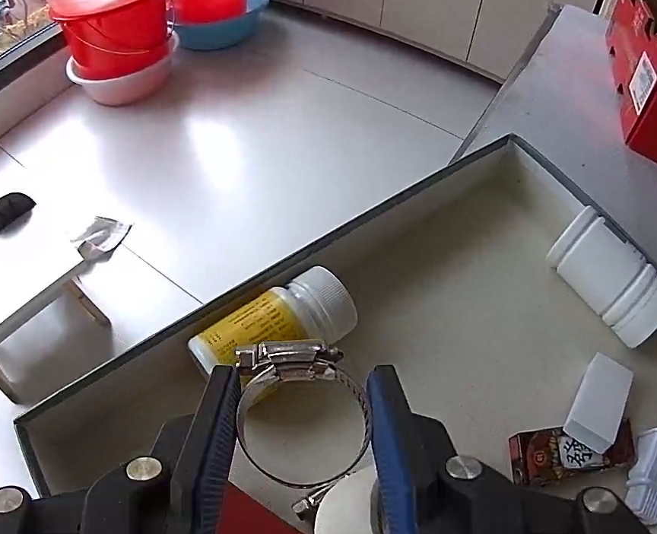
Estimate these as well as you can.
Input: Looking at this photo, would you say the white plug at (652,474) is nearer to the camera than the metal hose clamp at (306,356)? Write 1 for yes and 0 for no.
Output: 0
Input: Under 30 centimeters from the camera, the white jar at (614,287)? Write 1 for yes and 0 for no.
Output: 1
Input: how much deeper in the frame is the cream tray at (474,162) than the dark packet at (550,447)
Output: 7.1 centimeters
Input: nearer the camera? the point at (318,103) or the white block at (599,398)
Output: The white block at (599,398)
